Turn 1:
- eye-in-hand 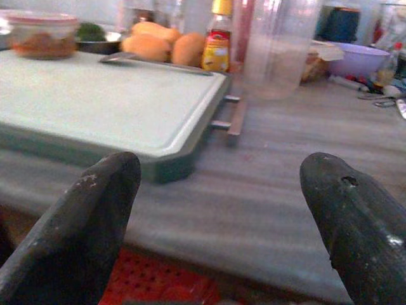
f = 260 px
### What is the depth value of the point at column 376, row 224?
Roughly 60 mm from the viewpoint.

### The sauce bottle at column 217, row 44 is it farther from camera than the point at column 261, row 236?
yep

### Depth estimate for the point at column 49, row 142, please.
It's 195 mm away.

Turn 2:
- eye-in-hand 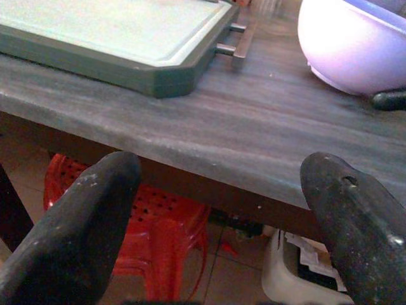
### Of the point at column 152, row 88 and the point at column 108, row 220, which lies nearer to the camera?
Closer: the point at column 108, row 220

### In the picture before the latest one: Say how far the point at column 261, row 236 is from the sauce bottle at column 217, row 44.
Roughly 351 mm in a straight line.

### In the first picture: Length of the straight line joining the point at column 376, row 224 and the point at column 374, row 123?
Estimated: 351 mm.

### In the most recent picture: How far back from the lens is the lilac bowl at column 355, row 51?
Estimated at 206 mm.

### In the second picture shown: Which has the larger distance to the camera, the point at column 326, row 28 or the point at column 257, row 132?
The point at column 326, row 28 is more distant.

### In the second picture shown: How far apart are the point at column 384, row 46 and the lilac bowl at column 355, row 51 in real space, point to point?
Close to 19 mm.

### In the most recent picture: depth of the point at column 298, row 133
Around 182 mm.

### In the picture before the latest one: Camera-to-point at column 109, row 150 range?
The point at column 109, row 150 sits about 190 mm away.

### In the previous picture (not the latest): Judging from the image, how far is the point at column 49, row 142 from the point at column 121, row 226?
150 mm

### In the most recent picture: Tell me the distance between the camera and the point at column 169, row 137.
It's about 159 mm away.

